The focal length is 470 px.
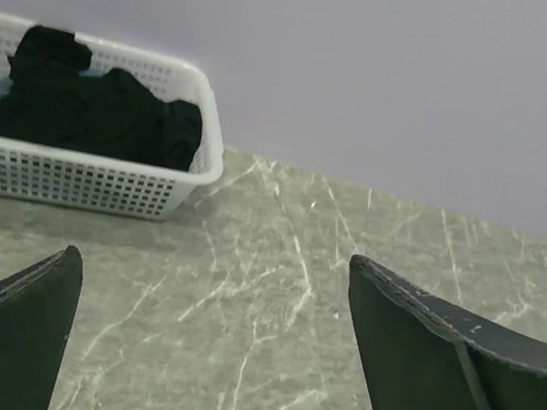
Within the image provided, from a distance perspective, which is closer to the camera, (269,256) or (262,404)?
(262,404)

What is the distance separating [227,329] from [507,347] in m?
0.430

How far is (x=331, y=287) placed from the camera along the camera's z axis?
1.968ft

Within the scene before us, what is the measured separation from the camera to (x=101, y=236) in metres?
0.508

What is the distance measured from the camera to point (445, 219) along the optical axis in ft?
2.768

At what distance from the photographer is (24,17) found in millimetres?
596

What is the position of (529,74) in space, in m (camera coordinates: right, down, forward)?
(0.373, -0.191, 0.715)

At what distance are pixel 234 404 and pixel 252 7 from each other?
484mm

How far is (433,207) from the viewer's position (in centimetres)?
86.2

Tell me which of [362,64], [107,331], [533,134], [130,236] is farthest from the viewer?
[533,134]

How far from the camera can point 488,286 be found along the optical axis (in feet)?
2.437

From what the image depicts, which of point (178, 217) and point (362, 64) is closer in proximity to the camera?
point (178, 217)

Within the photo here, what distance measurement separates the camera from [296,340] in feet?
1.688

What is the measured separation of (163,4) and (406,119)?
40.1 cm

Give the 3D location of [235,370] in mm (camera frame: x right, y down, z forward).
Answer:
(-38, 163, 456)

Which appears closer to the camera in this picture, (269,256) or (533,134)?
(269,256)

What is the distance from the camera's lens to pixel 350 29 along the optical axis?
64.8 cm

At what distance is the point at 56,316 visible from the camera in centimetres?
12.3

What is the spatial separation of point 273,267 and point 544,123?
0.511 metres

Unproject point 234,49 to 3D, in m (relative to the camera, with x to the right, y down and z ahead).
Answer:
(-0.056, -0.218, 0.651)

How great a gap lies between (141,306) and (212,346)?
0.083 m

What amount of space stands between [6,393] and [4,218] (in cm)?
44.0

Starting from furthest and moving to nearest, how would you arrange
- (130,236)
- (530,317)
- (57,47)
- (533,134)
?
(533,134) > (530,317) > (57,47) > (130,236)
